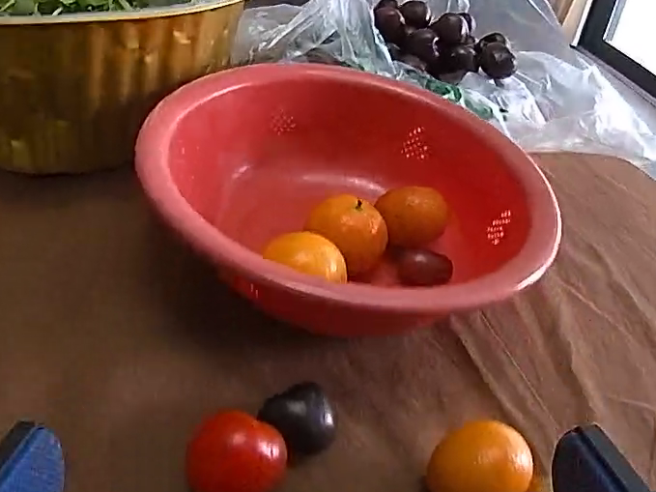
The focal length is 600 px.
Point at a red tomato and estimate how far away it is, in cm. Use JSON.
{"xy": [235, 457], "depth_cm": 17.9}
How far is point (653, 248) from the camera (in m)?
0.371
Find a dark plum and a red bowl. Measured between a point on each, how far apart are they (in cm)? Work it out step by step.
Dark plum: at (300, 418), depth ~ 20.3 cm
Red bowl: at (227, 142), depth ~ 31.5 cm
Gap across the image ~ 12.5 cm
Depth gap = 31.5 - 20.3 = 11.2 cm
Distance = sqrt(gap across the image**2 + depth gap**2) = sqrt(12.5**2 + 11.2**2) = 16.8 cm
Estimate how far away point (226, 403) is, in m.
0.224
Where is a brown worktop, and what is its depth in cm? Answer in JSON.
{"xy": [36, 318], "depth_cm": 23.7}
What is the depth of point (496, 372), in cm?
25.9
